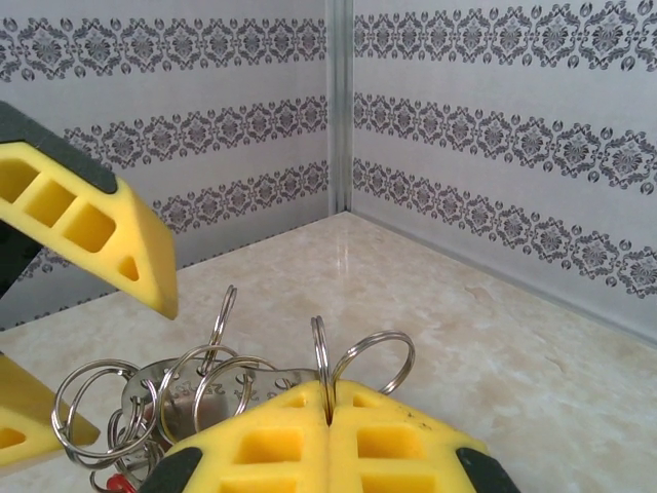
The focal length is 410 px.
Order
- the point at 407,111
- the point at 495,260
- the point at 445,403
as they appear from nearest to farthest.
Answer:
the point at 445,403, the point at 495,260, the point at 407,111

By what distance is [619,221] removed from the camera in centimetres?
51.6

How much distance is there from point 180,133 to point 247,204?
0.19m

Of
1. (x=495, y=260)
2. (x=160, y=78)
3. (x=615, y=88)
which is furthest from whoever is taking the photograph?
(x=495, y=260)

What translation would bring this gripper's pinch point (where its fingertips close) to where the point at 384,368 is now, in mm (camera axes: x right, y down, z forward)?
(65, 102, 379)

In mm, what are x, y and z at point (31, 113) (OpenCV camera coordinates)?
(-395, -182, 530)

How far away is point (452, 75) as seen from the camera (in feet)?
2.09

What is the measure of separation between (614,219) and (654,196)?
51 millimetres

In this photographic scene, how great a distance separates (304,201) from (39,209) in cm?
78.7

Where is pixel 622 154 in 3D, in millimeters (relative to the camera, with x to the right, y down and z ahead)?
(362, -119, 492)

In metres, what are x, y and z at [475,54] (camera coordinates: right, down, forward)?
(0.219, -0.292, 0.596)

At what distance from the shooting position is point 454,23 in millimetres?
608

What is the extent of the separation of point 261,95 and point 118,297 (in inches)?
16.56

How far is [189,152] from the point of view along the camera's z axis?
26.95 inches

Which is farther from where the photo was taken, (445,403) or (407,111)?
(407,111)

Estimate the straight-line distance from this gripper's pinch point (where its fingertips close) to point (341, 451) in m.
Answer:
0.03

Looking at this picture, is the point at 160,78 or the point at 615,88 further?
the point at 160,78

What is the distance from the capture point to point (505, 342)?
505 mm

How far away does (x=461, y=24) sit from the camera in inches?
23.60

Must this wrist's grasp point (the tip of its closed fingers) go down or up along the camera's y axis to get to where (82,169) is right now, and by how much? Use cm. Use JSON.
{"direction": "up", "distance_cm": 5.7}

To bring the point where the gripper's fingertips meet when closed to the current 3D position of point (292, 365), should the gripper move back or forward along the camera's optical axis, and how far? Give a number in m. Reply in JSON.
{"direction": "forward", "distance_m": 0.385}

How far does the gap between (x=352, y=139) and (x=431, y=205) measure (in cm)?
23.5

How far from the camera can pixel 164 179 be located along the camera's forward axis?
26.55 inches

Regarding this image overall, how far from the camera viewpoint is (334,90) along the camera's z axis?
810 mm

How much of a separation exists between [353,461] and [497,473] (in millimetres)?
21

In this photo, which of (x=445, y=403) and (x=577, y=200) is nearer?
(x=445, y=403)

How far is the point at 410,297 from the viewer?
0.59 meters
